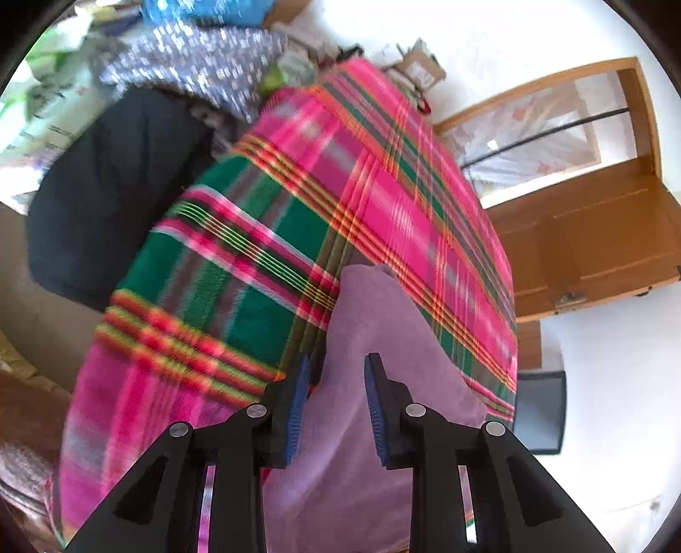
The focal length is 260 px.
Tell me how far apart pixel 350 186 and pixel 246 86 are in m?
0.191

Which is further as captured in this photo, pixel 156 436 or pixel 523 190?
pixel 523 190

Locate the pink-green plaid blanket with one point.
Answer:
[256,255]

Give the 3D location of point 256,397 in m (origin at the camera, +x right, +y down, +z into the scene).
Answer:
(-0.046, 0.061, 0.132)

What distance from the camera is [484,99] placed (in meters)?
0.858

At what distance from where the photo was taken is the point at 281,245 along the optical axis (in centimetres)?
16.5

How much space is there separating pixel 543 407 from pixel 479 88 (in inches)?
61.85

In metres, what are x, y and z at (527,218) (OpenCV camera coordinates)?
(1.252, -0.465, 1.370)

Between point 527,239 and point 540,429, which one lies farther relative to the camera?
point 527,239

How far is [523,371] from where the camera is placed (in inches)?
44.11

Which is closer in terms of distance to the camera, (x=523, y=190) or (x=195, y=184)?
(x=195, y=184)

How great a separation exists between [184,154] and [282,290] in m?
0.194

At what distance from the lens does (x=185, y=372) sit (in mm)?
109

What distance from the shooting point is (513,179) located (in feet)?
4.331

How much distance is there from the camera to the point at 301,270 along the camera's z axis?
0.563ft

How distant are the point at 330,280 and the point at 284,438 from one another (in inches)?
5.12

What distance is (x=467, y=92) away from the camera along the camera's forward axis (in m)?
0.867

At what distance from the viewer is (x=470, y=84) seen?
0.828 m
